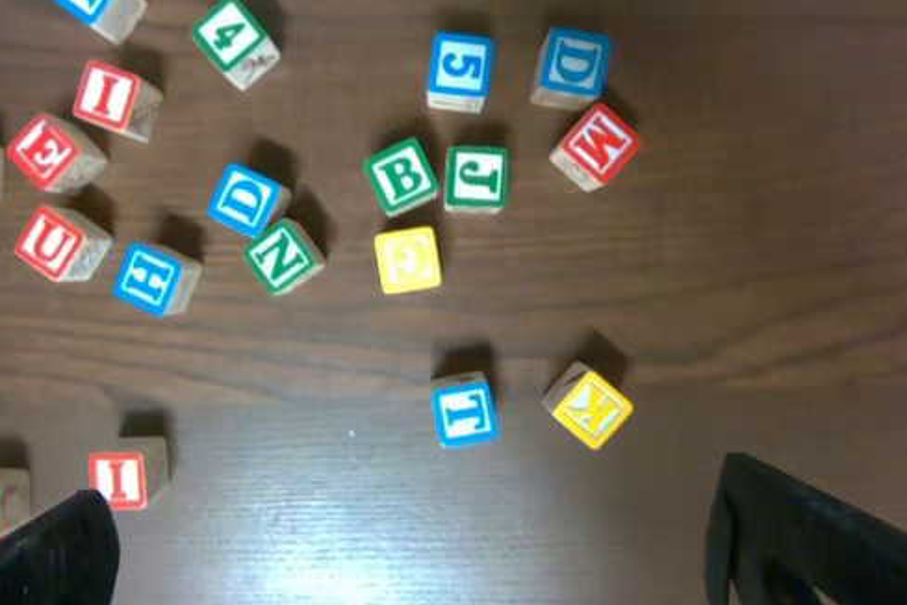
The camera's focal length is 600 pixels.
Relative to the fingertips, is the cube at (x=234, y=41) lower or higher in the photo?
Higher.

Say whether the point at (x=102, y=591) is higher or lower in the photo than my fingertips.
Lower.

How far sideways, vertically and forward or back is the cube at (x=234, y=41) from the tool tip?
Left: 8.3 centimeters, up: 6.5 centimeters, forward: 26.0 centimeters.

